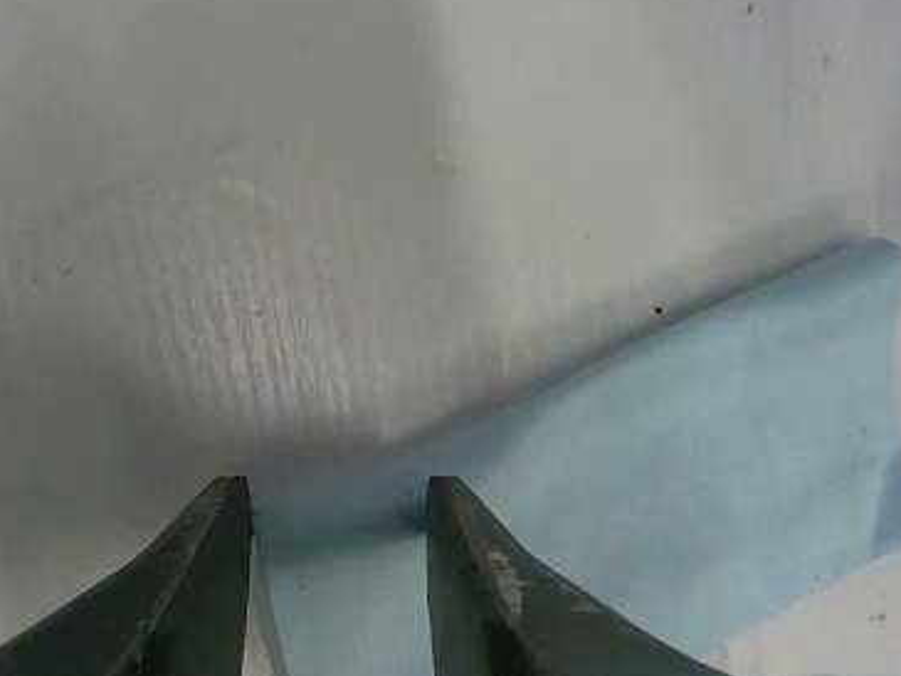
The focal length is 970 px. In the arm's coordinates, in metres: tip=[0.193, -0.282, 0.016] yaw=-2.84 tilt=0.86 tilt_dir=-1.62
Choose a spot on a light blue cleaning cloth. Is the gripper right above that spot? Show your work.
Light blue cleaning cloth: at (719, 469)
Spot straight below the gripper: (318, 491)
Error right in the image ~ 0.081 m
Error up in the image ~ -0.002 m
Image right, in the arm's axes = (cos(yaw), sin(yaw)) = (cos(-2.84), sin(-2.84)) = (-0.955, -0.297)
Image up, in the arm's axes = (-sin(yaw), cos(yaw)) = (0.297, -0.955)
Move = error right * image right + error up * image up = 0.081 * (-0.955, -0.297) + (-0.002) * (0.297, -0.955) = (-0.078, -0.022) m
New position = tip + move = (0.193, -0.282) + (-0.078, -0.022) = (0.115, -0.304) m
Length of the move = sqrt((-0.078)**2 + (-0.022)**2) = 0.081 m
Lined up (within 0.02 m)? 0.081 >= 0.02, so no
